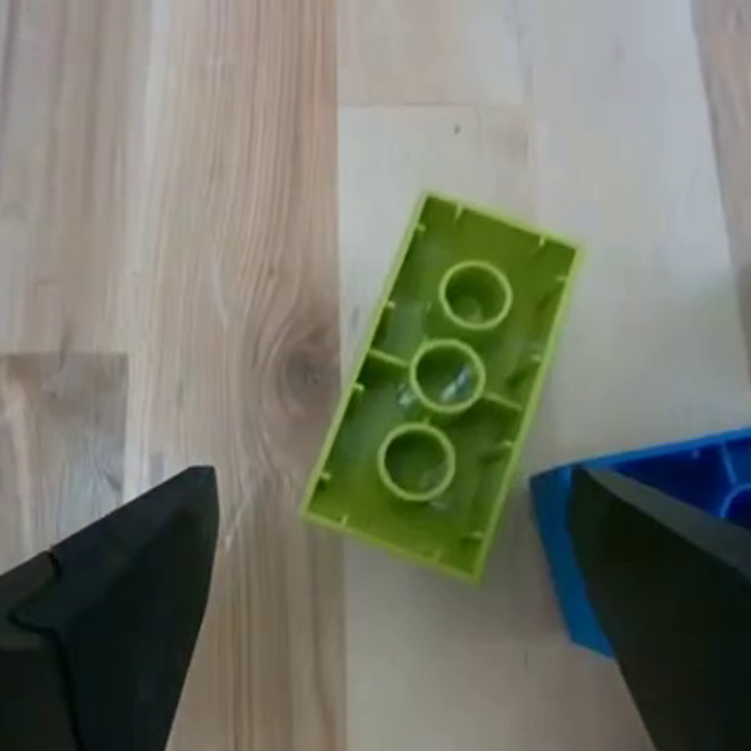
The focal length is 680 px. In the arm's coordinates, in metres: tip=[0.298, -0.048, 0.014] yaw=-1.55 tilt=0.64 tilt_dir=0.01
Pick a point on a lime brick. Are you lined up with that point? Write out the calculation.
Lime brick: at (443, 386)
Where the gripper would land if lowered straight down: (401, 504)
Error right in the image ~ 0.007 m
Error up in the image ~ 0.021 m
Image right, in the arm's axes = (cos(yaw), sin(yaw)) = (cos(-1.55), sin(-1.55)) = (0.021, -1.000)
Image up, in the arm's axes = (-sin(yaw), cos(yaw)) = (1.000, 0.021)
Move = error right * image right + error up * image up = 0.007 * (0.021, -1.000) + 0.021 * (1.000, 0.021) = (0.021, -0.007) m
Target = tip + move = (0.298, -0.048) + (0.021, -0.007) = (0.319, -0.055) m
Distance to move = sqrt(0.021**2 + (-0.007)**2) = 0.022 m
Lined up (within 0.02 m)? 0.022 >= 0.02, so no
